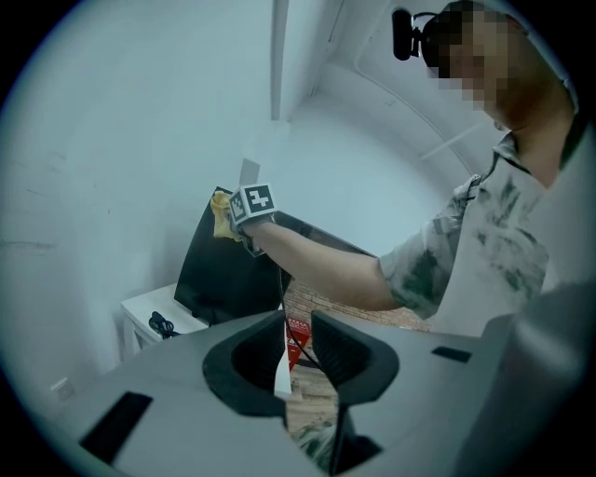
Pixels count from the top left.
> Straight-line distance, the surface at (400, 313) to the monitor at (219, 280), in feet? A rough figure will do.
7 ft
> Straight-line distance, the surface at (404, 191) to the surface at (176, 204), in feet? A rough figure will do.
7 ft
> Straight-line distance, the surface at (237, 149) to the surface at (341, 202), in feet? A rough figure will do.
3 ft
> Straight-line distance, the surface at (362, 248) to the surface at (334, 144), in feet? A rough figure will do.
4 ft
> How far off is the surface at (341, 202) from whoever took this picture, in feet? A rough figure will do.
4 ft
